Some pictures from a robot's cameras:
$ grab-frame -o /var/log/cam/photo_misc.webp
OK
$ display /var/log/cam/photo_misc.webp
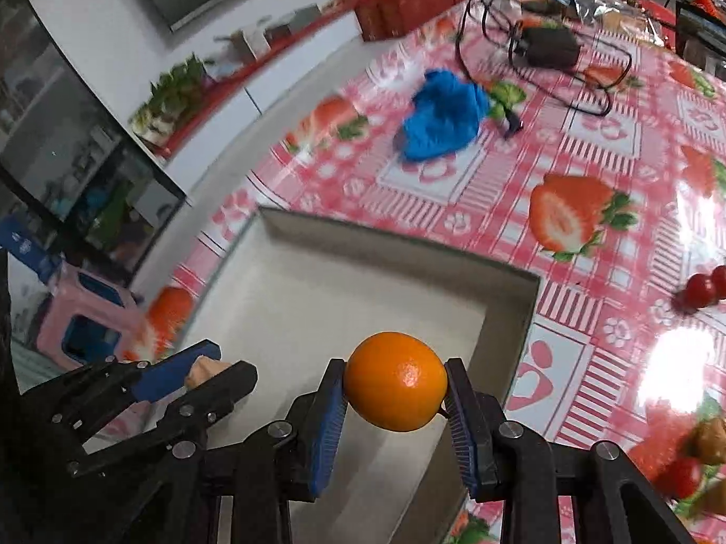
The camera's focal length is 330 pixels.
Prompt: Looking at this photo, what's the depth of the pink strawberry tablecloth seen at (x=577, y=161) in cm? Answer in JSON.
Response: {"value_cm": 22.1}

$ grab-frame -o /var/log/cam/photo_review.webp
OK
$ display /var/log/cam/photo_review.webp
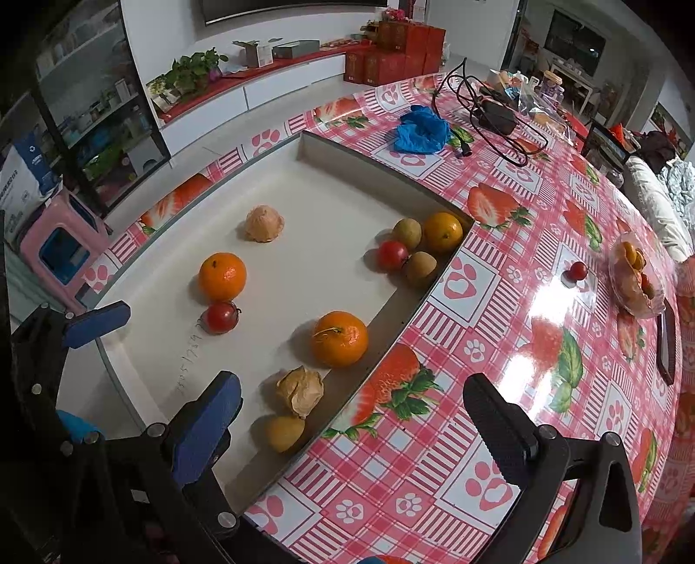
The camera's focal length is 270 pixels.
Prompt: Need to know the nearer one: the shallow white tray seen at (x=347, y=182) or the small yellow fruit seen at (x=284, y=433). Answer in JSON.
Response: {"value": "small yellow fruit"}

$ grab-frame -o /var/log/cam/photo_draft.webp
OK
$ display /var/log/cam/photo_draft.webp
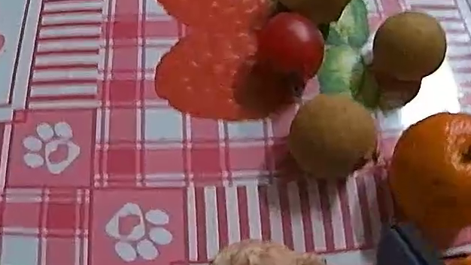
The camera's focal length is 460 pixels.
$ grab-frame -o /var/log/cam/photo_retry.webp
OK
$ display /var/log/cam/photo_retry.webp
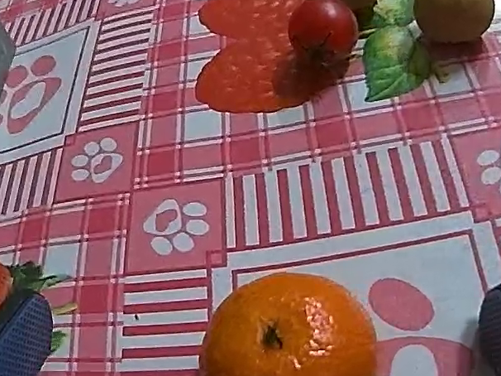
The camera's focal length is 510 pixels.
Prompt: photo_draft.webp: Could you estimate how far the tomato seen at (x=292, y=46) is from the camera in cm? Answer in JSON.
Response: {"value_cm": 14.4}

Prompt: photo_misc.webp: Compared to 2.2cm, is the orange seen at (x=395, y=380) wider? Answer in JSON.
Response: {"value": true}

